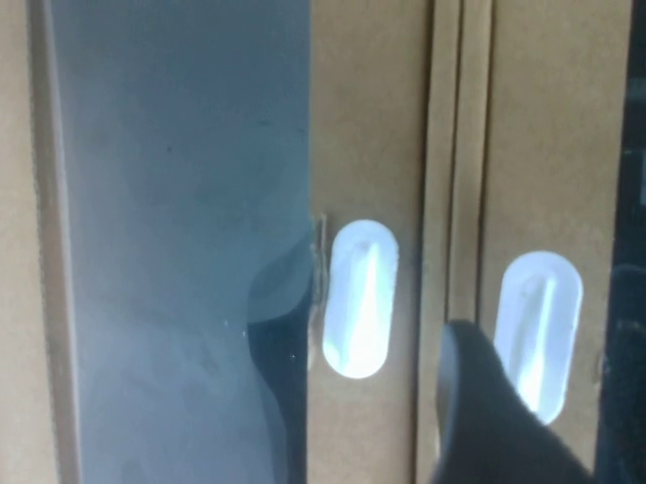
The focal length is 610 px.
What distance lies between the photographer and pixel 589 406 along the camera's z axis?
0.14 meters

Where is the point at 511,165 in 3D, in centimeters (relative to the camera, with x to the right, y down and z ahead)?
(4.5, -1.9, 14.0)

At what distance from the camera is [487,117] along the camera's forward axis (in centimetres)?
14.0

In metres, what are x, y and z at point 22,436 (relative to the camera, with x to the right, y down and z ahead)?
(-0.096, 0.062, 0.202)

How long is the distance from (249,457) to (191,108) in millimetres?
104

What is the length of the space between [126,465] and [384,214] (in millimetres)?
117

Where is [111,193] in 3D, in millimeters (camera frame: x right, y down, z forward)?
(-59, -16, 178)

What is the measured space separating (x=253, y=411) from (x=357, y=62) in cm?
10.3

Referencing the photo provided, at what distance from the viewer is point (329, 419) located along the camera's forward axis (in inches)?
6.45

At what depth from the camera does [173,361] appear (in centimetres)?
18.3

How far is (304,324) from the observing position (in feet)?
0.57

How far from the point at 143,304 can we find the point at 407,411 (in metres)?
0.08

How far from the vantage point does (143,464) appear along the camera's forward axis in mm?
192

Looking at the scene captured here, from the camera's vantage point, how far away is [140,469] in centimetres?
19.3

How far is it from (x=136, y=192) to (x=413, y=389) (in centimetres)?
9.5

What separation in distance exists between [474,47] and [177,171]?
85 millimetres

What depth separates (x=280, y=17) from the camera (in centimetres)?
15.9

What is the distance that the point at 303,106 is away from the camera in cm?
16.0
